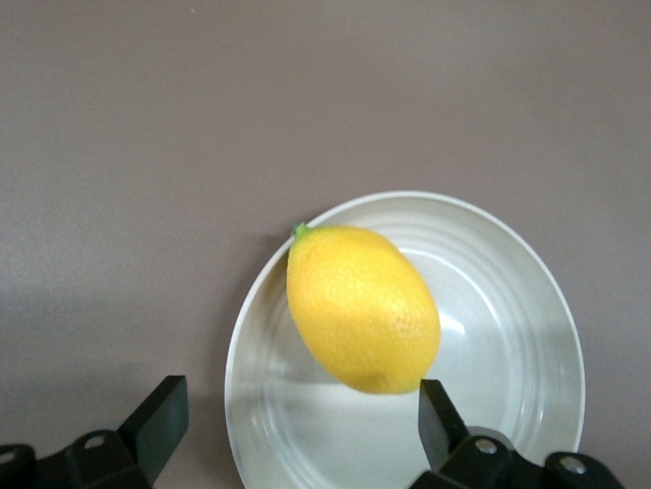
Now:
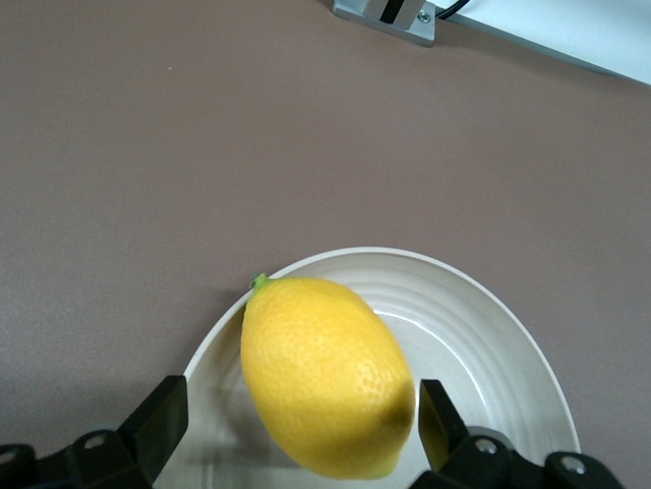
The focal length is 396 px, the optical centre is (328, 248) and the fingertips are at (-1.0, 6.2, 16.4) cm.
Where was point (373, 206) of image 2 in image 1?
[402, 146]
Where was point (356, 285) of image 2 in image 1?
[385, 226]
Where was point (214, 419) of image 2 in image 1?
[265, 348]
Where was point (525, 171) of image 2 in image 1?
[554, 99]
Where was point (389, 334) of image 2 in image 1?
[417, 276]
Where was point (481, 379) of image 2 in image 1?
[498, 306]
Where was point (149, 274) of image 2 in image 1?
[197, 223]
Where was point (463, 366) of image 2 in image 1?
[482, 296]
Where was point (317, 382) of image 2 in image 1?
[356, 320]
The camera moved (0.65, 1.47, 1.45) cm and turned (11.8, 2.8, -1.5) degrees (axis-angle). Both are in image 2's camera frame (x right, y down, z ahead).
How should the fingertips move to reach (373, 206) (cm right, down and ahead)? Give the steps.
Same point in image 1: (402, 146)
Lens distortion: small
With the camera's turn undone = (402, 146) rotated by (-11.8, -2.8, 1.5) degrees = (382, 232)
Shift in y = 232 − 206 = 26 px
Pixels from centre = 232 − 248 = -16 px
Depth = (focal length × move down − pixels from centre × move ahead) ÷ shift = (396 × 1.47 − (-16) × 1.45) ÷ 26 = (582.12 − (-23.2)) ÷ 26 = 605.32 ÷ 26 = 23.3 cm
Right of the camera = (x − centre x) × depth ÷ focal length = (373 − 328) × 23.3 ÷ 396 = 2.6 cm
Down from the camera = (y − centre y) × depth ÷ focal length = (206 − 248) × 23.3 ÷ 396 = -2.5 cm
From the fingertips = (right, down, depth) − fingertips = (2.6, -2.5, 23.3) − (-1.0, 6.2, 16.4) = (3.6, -8.7, 6.9) cm
Is that point where the fingertips would close? no
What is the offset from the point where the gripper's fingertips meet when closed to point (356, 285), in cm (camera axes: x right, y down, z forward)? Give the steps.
Same point in image 1: (385, 226)
Lens distortion: small
With the camera's turn undone = (385, 226) rotated by (-11.8, -2.8, 1.5) degrees = (365, 309)
Shift in y = 309 − 285 = 24 px
Pixels from centre = 309 − 248 = 61 px
Depth = (focal length × move down − pixels from centre × move ahead) ÷ shift = (396 × 1.47 − 61 × 1.45) ÷ 24 = (582.12 − 88.45) ÷ 24 = 493.67 ÷ 24 = 20.6 cm
Right of the camera = (x − centre x) × depth ÷ focal length = (356 − 328) × 20.6 ÷ 396 = 1.5 cm
Down from the camera = (y − centre y) × depth ÷ focal length = (285 − 248) × 20.6 ÷ 396 = 1.9 cm
From the fingertips = (right, down, depth) − fingertips = (1.5, 1.9, 20.6) − (-1.0, 6.2, 16.4) = (2.5, -4.3, 4.2) cm
Is that point where the fingertips would close? no
